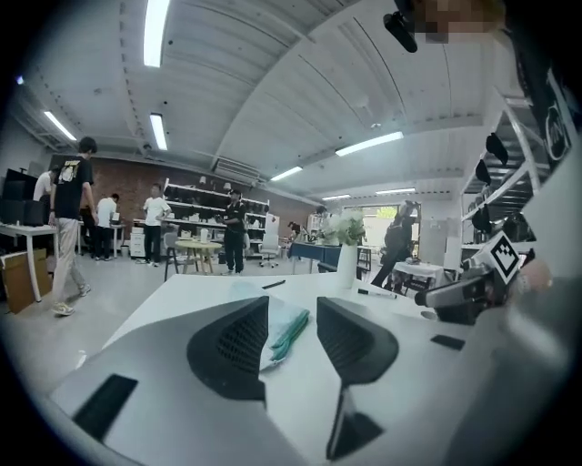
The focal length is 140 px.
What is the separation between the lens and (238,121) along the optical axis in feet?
6.019

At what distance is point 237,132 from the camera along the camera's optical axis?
2.315 m

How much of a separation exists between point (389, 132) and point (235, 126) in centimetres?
252.6

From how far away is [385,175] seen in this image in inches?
136.00

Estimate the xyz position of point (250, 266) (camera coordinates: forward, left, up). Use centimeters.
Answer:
(351.1, 115.6, -90.6)

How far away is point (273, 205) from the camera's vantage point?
5014 mm

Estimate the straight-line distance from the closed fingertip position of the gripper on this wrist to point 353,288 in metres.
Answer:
0.508

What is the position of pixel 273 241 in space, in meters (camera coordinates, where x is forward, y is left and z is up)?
(3.875, 0.589, -0.268)

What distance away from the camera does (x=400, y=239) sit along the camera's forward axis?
2.797 feet

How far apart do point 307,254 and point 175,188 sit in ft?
11.567

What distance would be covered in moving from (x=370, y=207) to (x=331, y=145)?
3278 millimetres

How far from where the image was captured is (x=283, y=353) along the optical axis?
0.575 ft

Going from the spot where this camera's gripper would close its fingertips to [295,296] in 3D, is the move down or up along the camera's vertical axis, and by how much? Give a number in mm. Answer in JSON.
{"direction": "down", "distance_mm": 154}

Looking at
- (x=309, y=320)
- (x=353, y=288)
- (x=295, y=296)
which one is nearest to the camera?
(x=309, y=320)

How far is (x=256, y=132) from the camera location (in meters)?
2.337

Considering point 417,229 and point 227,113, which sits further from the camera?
point 417,229

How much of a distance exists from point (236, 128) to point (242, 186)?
227.1 centimetres

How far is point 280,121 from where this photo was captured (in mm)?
2043

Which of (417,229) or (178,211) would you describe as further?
(417,229)

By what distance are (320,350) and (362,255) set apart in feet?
16.740

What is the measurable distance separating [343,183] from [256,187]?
3036mm

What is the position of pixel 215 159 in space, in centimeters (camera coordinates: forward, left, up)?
(308.8, 207.7, 191.4)

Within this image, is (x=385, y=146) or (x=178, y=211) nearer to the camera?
(x=385, y=146)

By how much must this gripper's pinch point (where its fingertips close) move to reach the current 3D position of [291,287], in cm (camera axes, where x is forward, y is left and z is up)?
(38.7, 1.7, -15.4)

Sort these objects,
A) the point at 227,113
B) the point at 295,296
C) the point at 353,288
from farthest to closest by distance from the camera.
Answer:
the point at 227,113
the point at 353,288
the point at 295,296

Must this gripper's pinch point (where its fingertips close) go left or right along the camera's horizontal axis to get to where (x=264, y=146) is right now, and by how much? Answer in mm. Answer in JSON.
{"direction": "left", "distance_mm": 701}

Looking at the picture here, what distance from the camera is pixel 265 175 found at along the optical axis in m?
4.431
